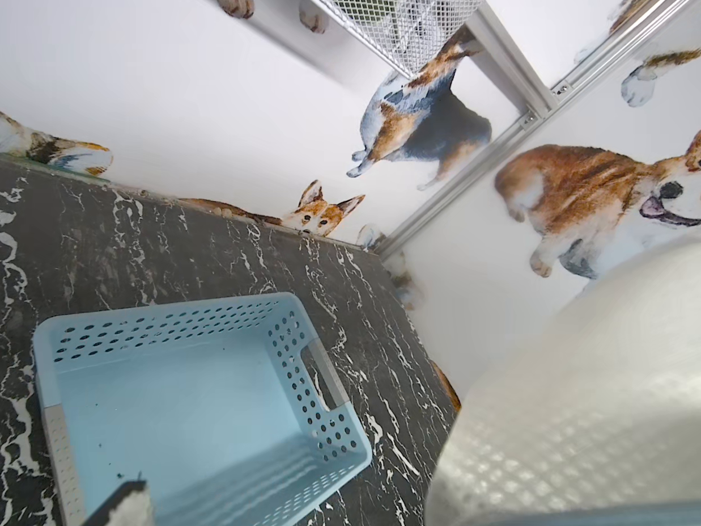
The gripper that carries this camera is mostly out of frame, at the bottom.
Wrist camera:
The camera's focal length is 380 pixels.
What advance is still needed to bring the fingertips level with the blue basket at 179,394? Around 25.6 cm.
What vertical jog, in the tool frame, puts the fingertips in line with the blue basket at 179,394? Down: 19.6 cm.
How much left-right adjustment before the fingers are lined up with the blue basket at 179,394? Left: 12.4 cm.
